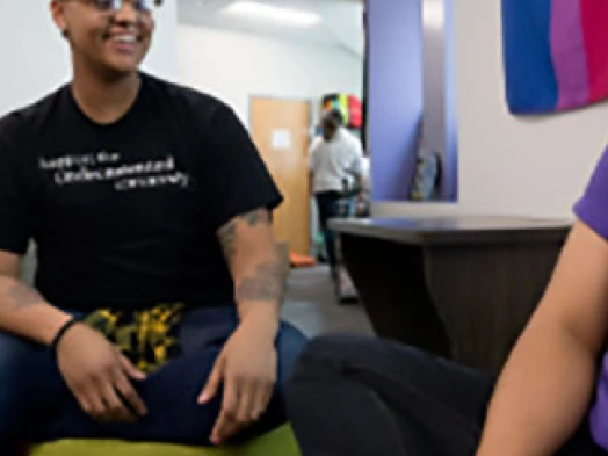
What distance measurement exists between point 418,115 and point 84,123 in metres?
3.92

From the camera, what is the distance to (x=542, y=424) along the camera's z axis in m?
0.71

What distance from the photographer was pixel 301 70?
366 inches

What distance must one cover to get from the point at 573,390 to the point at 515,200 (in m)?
1.56

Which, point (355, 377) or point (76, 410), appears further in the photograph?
point (76, 410)

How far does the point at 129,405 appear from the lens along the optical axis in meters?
1.03

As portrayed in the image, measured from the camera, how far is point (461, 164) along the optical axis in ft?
8.88

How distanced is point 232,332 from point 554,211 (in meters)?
1.15

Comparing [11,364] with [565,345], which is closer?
[565,345]

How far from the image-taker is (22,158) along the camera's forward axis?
4.06ft

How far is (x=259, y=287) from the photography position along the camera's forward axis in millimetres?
1184

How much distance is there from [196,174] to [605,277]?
0.71 metres

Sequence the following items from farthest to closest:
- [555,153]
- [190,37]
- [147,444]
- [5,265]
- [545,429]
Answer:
[190,37] → [555,153] → [5,265] → [147,444] → [545,429]

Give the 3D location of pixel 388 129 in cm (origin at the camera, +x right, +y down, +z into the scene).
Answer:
(56, -65, 497)

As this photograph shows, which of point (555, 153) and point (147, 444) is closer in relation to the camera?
point (147, 444)

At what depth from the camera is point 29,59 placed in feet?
14.3

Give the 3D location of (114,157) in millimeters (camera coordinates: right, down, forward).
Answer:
(-310, -115, 1246)

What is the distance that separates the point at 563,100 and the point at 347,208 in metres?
4.90

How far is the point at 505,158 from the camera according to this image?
2326 mm

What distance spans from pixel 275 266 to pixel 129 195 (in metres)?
0.26

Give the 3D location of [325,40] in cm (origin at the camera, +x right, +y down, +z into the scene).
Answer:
(28, -232, 939)

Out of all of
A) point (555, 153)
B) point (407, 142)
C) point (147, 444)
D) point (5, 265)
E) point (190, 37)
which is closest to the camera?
point (147, 444)

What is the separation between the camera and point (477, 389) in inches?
31.4
